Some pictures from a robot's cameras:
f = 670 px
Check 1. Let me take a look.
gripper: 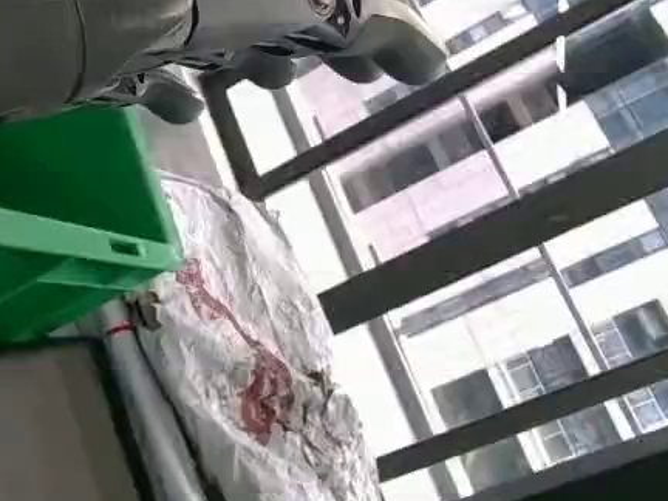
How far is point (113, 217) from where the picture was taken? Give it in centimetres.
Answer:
~33.9 centimetres.
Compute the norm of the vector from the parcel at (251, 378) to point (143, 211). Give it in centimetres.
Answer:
~12.7 centimetres.
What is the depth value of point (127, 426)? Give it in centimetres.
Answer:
~35.4 centimetres.
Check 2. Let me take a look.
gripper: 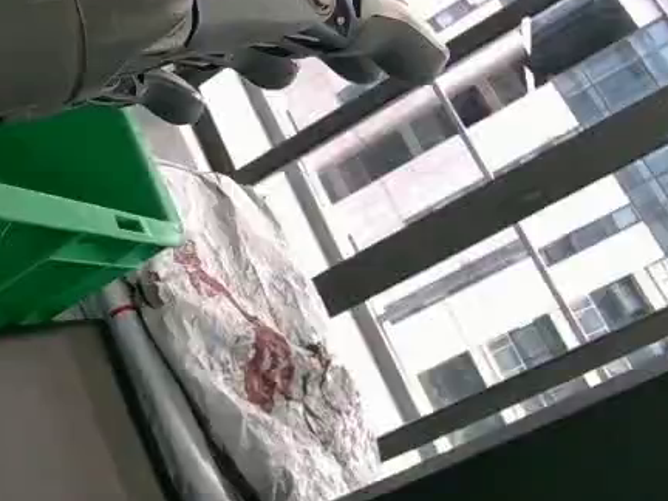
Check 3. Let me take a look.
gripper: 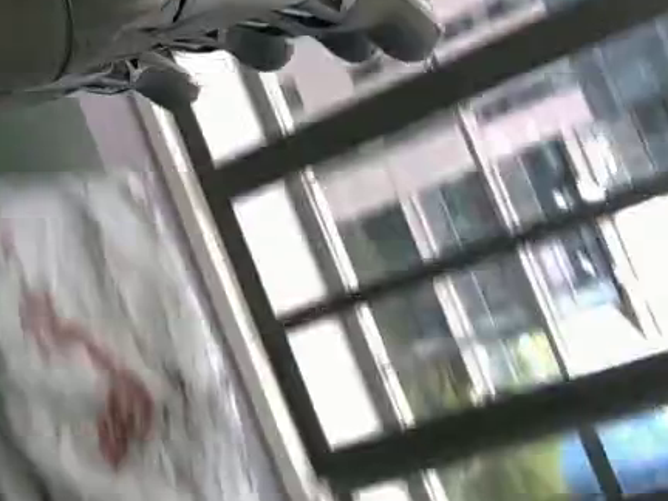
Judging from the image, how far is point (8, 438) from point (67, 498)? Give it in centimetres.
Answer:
~4.8 centimetres.
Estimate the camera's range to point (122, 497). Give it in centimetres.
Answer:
~40.6 centimetres.
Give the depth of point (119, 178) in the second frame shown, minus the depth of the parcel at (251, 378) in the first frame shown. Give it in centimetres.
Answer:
-5.5 centimetres.
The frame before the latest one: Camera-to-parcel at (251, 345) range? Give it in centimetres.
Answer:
~41.4 centimetres.
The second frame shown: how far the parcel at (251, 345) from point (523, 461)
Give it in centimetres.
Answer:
~19.1 centimetres.
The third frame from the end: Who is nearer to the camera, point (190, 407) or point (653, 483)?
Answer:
Point (653, 483).
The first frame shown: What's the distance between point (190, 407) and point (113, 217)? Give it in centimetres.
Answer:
~10.9 centimetres.
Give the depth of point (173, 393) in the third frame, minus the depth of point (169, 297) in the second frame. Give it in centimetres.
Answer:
10.5 centimetres.
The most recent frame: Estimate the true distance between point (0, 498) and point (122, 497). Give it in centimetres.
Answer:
~7.3 centimetres.
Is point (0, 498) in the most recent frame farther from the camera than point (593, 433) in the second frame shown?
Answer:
Yep.
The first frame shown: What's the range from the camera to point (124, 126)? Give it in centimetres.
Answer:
~34.6 centimetres.
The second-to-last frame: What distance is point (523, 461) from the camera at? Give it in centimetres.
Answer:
~27.2 centimetres.
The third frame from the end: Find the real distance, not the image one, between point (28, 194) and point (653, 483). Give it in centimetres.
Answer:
~31.9 centimetres.
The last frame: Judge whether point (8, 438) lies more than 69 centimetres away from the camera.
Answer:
Nope.
